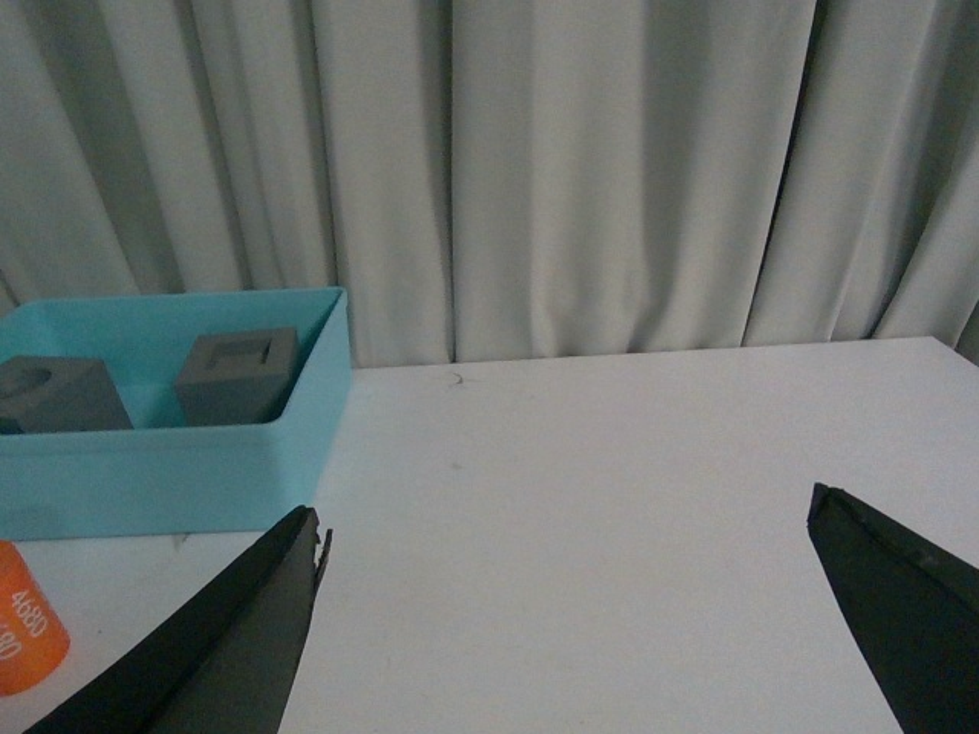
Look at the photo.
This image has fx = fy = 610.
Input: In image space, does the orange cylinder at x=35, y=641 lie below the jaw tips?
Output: yes
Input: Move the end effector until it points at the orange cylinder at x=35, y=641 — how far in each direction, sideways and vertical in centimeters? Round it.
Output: left: 27; down: 24
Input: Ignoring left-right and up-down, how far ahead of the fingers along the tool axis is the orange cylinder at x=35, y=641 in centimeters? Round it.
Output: 15
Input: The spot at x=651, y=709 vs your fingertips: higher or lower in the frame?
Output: lower
